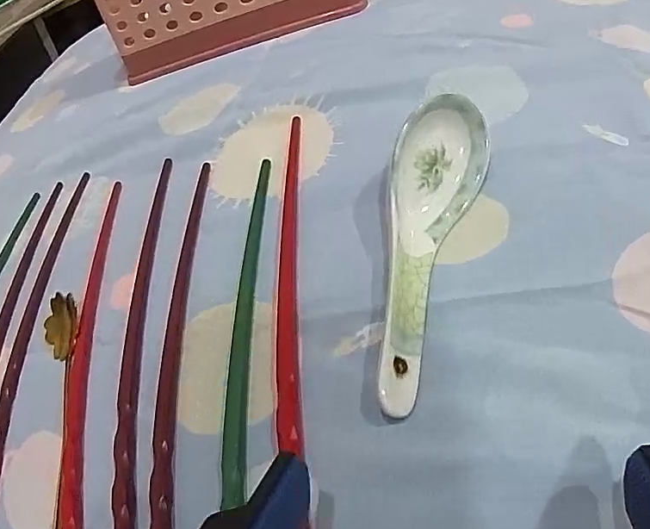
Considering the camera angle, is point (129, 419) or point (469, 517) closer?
point (469, 517)

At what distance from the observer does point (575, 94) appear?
212 mm

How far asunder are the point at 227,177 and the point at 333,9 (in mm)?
164

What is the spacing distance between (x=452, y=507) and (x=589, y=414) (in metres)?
0.04

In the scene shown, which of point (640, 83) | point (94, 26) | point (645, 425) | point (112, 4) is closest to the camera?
point (645, 425)

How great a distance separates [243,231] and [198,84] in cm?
15.5

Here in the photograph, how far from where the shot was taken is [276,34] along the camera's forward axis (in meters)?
0.34

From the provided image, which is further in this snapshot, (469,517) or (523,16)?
(523,16)

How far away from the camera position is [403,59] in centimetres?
26.6

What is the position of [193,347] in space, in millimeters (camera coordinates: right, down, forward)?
(-47, 28, 183)

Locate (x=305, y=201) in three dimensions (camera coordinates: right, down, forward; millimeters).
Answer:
(-8, -25, 212)

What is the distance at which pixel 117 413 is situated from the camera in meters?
0.17

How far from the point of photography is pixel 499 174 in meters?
0.19

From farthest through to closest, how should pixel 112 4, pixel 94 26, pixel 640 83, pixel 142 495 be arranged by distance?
pixel 94 26 → pixel 112 4 → pixel 640 83 → pixel 142 495

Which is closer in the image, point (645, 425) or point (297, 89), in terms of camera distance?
point (645, 425)

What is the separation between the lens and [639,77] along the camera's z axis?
21.2 cm

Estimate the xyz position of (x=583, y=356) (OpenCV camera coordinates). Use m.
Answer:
(0.072, 0.025, 0.135)

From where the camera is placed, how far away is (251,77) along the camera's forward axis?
0.30 metres

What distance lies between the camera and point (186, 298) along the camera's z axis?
0.20 m

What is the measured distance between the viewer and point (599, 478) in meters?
0.11

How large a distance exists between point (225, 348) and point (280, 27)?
0.798 feet

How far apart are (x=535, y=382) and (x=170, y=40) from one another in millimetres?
329
